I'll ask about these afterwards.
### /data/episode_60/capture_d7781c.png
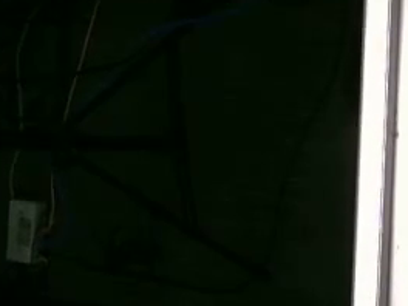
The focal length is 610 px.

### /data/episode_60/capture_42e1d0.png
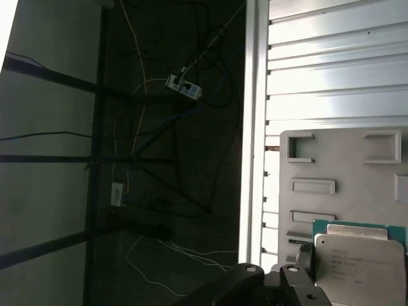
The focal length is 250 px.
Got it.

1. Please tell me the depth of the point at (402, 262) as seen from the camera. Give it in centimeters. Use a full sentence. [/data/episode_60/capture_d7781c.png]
Measured from the camera, the point at (402, 262) is 26 cm away.
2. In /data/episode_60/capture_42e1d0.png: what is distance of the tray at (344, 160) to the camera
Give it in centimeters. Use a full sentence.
Measured from the camera, the tray at (344, 160) is 32 cm away.
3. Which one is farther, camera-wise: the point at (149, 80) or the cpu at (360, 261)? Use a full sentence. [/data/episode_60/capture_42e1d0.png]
Measured from the camera, the farther of the point at (149, 80) and the cpu at (360, 261) is the point at (149, 80).
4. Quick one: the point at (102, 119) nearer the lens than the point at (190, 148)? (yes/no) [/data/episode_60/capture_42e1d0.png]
no
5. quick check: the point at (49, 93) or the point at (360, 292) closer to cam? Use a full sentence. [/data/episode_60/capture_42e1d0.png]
Looking at the point at (49, 93) and the point at (360, 292), what sits nearer the lens is the point at (360, 292).
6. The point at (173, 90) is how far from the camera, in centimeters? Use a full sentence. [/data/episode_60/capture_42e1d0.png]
The z-distance from the camera to the point at (173, 90) is 132 cm.
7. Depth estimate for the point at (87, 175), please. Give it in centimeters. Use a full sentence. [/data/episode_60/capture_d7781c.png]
Looking through the camera, the point at (87, 175) is about 134 cm away.
